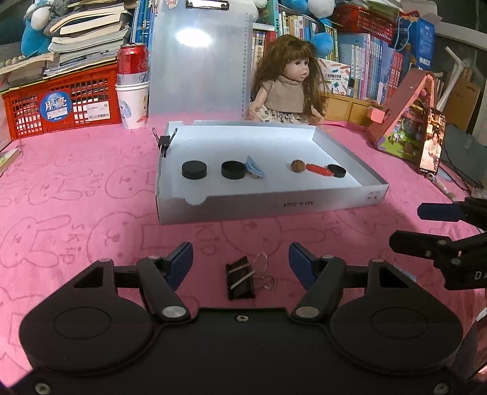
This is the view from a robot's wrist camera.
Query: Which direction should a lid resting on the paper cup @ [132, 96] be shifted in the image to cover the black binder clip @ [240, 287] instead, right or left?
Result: Right
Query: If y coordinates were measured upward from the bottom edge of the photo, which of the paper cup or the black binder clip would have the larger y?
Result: The paper cup
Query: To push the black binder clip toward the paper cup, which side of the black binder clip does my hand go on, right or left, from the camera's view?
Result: Right
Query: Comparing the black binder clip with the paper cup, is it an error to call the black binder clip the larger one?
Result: Yes
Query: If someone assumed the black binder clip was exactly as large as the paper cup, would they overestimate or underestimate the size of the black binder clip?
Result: Overestimate
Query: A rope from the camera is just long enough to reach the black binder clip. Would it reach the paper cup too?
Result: No
